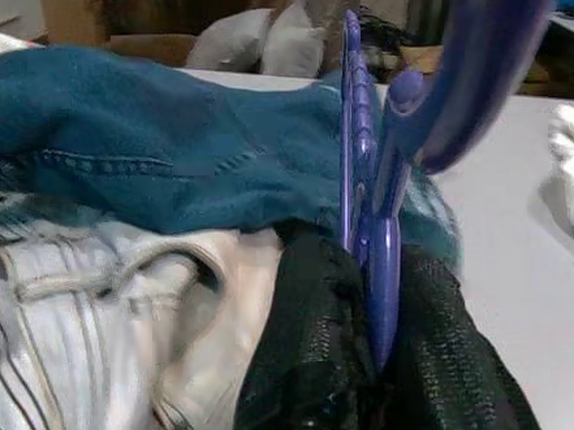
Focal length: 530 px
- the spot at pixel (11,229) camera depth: 31.6 cm
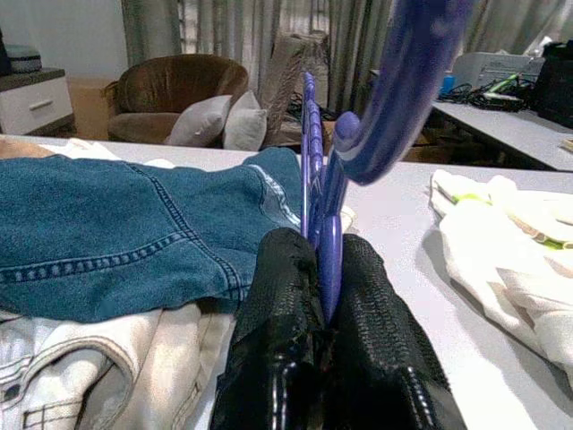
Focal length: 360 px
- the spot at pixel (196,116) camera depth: 134.9 cm
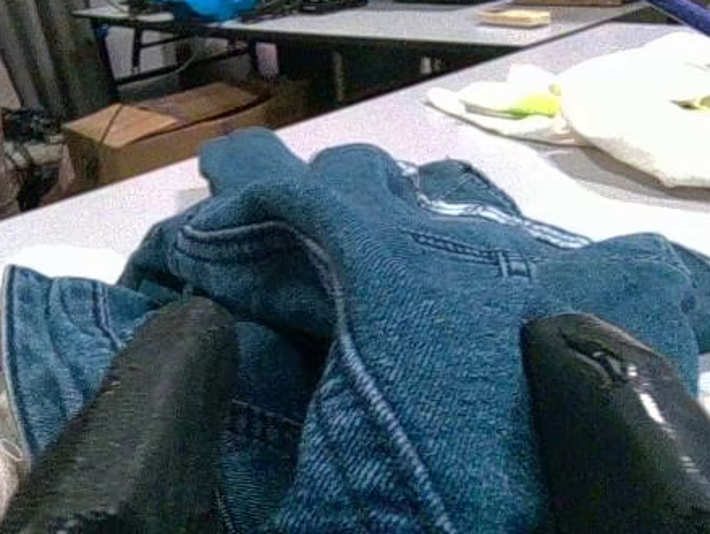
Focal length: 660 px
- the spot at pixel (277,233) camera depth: 14.4 cm
